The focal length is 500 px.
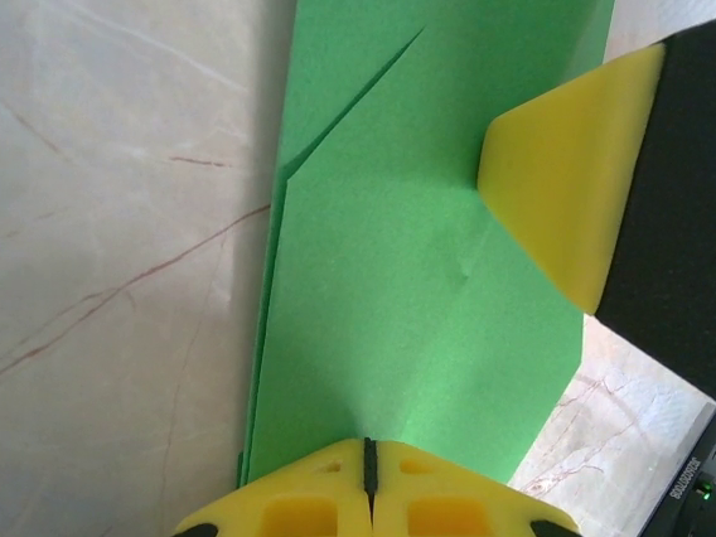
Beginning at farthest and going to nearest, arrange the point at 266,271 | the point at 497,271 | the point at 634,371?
the point at 634,371, the point at 497,271, the point at 266,271

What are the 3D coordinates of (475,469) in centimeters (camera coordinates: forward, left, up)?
(13.0, -3.2, -5.4)

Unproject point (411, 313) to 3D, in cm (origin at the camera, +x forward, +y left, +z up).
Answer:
(9.5, -1.0, -0.9)

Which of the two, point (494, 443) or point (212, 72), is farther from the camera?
point (494, 443)

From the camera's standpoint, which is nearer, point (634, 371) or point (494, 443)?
point (494, 443)

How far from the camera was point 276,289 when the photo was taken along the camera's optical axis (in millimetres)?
73

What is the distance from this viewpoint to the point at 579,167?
6.6 cm

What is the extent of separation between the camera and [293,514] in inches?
2.78

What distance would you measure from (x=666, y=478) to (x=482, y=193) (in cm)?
31.8

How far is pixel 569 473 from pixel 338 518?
0.495 feet

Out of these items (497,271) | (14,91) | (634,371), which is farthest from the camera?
(634,371)

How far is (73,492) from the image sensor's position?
61 mm

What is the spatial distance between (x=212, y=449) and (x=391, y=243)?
0.144 ft

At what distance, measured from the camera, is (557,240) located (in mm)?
72

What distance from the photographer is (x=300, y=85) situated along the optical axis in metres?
0.068

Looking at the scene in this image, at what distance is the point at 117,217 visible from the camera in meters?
0.057

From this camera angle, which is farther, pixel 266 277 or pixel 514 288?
pixel 514 288

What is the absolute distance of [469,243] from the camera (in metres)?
0.103

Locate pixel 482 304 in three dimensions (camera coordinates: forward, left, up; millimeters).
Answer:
(113, -29, -8)

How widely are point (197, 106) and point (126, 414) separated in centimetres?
4.0

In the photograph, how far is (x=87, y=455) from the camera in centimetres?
6.1

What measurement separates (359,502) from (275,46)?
0.205ft

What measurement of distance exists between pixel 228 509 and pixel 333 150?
52 mm
